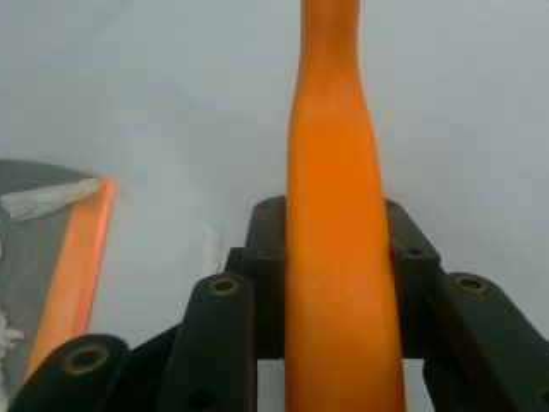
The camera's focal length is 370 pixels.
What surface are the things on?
They are on a plain, pale whitish-grey surface.
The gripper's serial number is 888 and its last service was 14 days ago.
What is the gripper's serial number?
888
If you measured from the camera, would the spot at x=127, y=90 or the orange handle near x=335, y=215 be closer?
orange handle near x=335, y=215
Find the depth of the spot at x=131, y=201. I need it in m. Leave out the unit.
0.189
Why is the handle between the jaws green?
It isn't green; it's orange.
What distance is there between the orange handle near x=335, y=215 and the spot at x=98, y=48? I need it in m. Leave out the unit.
0.248
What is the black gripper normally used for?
Grasping and holding objects
